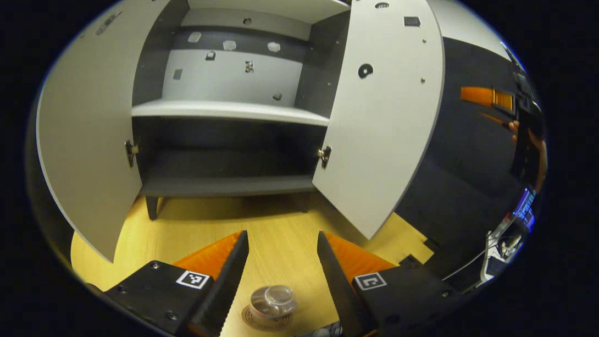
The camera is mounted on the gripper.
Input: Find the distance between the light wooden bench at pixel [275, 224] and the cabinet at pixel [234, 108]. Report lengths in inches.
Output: 14.0 inches
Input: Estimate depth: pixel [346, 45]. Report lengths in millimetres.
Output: 325 millimetres
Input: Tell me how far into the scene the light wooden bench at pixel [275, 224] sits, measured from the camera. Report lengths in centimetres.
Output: 46.7 centimetres
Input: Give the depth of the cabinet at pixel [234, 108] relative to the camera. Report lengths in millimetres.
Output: 333 millimetres
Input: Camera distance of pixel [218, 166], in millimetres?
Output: 458 millimetres
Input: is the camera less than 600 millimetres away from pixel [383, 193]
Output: yep
